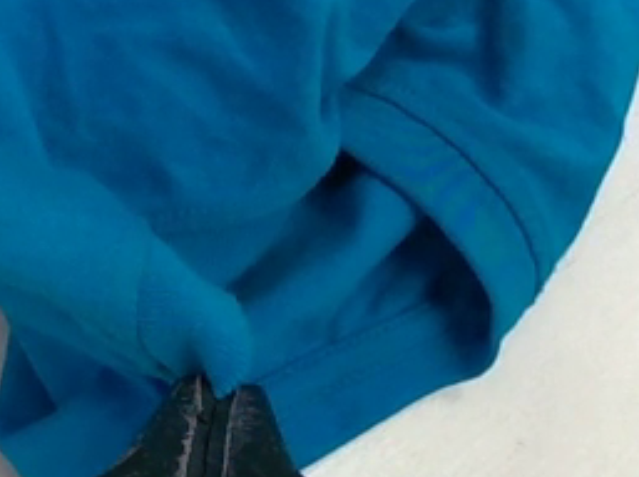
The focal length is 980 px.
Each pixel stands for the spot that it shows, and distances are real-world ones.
Prompt: how far between point (284, 465) and point (515, 125)
Response: Looks like 127 millimetres.

Prompt: Need to know the nearer one: point (515, 125) or point (137, 475).
Response: The nearer one is point (137, 475).

Prompt: i need the depth for point (284, 465)
Response: 108 millimetres.

